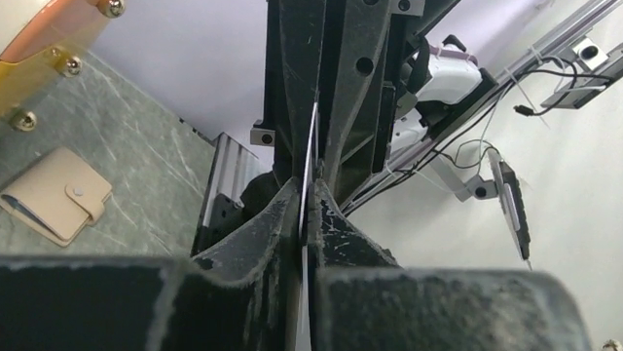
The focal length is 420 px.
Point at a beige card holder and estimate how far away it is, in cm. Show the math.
Pixel: (55, 197)
Endpoints: (28, 170), (88, 225)
Span in pixels = √((88 - 28)² + (225 - 170)²) = 81 px
True span ≈ 8.0 cm
Depth = focal length × true span / span in pixels = 420 × 8.0 / 81 = 41.5 cm
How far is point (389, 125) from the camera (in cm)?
22.4
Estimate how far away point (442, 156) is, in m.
0.920
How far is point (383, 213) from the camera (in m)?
1.153
